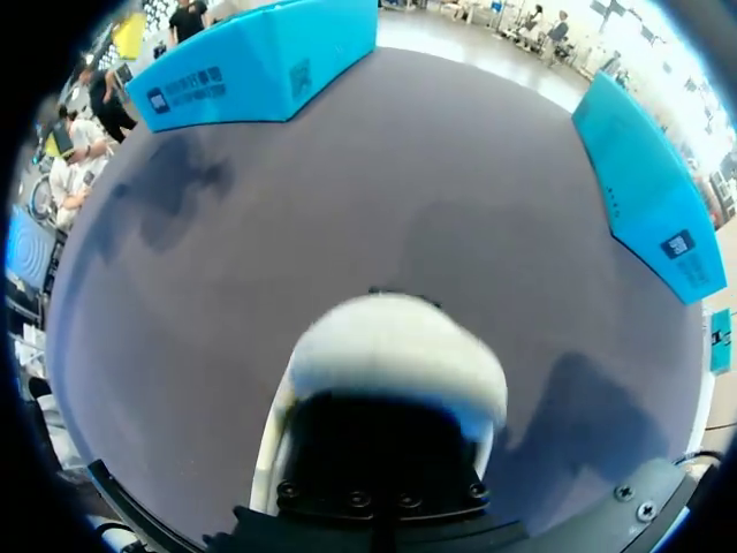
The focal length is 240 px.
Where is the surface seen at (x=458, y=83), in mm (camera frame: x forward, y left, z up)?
(264, -114, 306)

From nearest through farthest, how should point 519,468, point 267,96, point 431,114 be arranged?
point 519,468, point 267,96, point 431,114

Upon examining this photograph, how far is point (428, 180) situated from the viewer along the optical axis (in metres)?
0.19

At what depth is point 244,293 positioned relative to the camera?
0.15 m

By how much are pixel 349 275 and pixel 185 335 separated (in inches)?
5.59

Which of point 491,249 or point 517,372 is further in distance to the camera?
point 491,249

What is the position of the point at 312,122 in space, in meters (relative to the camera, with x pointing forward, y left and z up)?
(0.212, 0.078, 0.173)

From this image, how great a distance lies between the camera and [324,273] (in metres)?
0.16

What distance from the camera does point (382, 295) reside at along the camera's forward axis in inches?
5.95

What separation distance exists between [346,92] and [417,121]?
0.11m

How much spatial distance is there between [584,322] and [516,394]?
0.323ft

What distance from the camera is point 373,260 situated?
0.17 m

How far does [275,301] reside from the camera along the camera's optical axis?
0.505 feet

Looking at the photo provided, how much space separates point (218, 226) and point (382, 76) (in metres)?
0.30

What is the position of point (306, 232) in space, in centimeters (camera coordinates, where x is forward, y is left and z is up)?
(17.1, 5.8, 3.8)

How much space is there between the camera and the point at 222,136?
20.6 cm

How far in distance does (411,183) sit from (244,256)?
0.479 ft

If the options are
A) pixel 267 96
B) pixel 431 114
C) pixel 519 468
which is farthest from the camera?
pixel 431 114

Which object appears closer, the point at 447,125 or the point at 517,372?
the point at 517,372

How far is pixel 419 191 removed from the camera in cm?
18.7

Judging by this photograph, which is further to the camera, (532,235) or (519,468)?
(532,235)

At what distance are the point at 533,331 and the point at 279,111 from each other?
32.5cm

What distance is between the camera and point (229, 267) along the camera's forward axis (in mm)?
159
